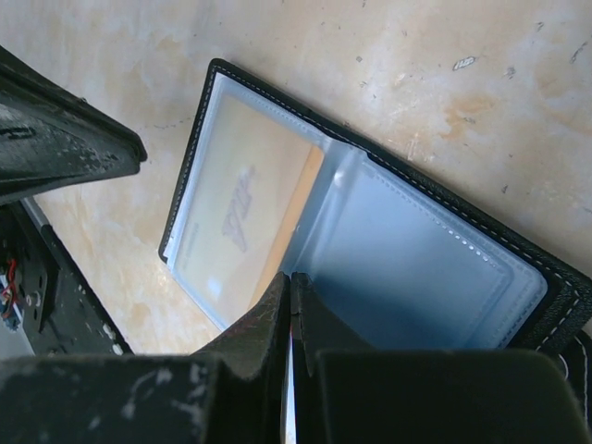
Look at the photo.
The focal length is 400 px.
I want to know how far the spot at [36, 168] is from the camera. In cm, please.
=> about 15.0 cm
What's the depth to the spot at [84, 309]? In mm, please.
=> about 295 mm
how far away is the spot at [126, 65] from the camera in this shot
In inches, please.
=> about 9.0 in
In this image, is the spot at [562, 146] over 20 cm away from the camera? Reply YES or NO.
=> NO
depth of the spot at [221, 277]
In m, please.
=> about 0.169 m
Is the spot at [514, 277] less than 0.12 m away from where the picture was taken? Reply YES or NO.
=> YES
